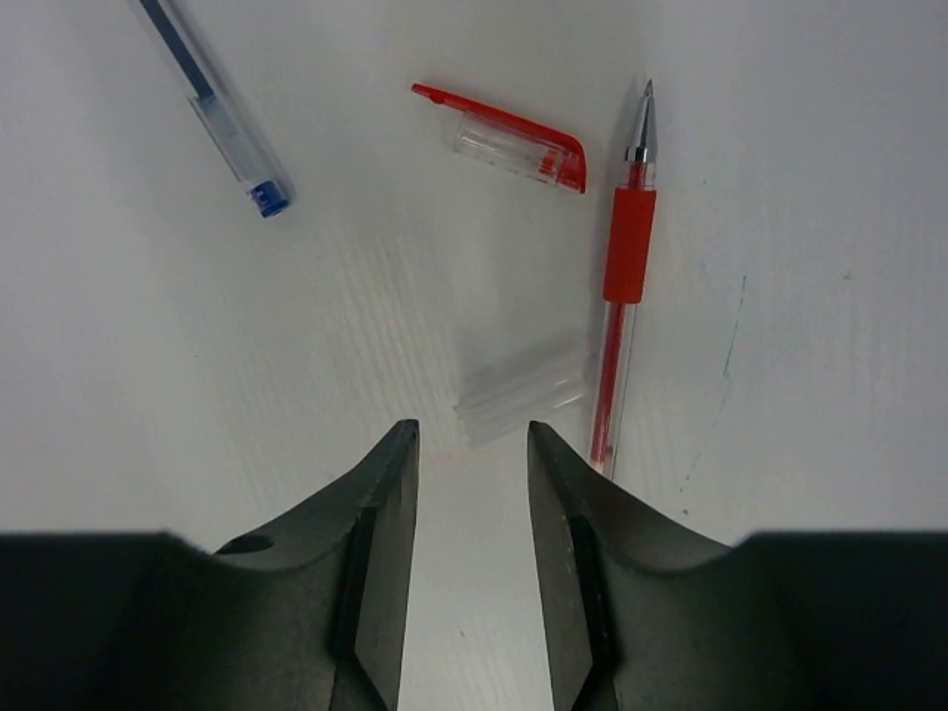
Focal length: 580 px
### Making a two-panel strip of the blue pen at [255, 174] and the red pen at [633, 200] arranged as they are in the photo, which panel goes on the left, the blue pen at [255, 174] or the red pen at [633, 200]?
the blue pen

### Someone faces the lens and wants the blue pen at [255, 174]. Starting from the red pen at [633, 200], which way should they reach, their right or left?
right

